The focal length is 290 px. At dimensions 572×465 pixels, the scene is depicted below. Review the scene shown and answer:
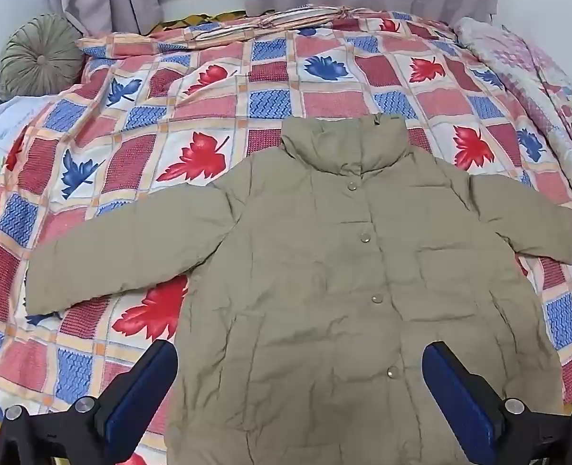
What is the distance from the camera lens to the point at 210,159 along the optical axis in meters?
0.559

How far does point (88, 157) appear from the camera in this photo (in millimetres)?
555

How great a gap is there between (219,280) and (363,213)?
245 millimetres

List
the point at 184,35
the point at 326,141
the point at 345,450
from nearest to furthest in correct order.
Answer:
the point at 345,450, the point at 326,141, the point at 184,35

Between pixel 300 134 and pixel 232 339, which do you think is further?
pixel 300 134

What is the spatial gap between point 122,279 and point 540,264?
0.711 m

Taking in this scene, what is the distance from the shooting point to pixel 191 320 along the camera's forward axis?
369 millimetres

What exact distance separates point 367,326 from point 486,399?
29.3cm

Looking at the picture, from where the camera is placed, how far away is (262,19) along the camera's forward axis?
73.6cm

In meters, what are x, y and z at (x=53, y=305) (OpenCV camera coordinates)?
(-0.422, 0.118, 0.395)

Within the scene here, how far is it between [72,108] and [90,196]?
11.41 inches

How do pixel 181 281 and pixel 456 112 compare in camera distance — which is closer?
pixel 181 281

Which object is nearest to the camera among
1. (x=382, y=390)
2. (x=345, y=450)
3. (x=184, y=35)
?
(x=345, y=450)

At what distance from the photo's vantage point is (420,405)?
0.275m

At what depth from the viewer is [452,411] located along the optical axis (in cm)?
7.5

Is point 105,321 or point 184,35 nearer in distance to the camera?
point 105,321

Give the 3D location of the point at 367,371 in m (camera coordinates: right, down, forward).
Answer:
(0.096, 0.163, 0.310)

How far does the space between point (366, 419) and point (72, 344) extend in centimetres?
45.4

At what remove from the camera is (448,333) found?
0.332 meters

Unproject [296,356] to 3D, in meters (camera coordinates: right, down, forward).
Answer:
(0.012, 0.149, 0.332)

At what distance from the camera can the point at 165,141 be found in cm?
56.8

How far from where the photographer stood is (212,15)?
91.6cm

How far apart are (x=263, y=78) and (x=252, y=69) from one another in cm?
6.1
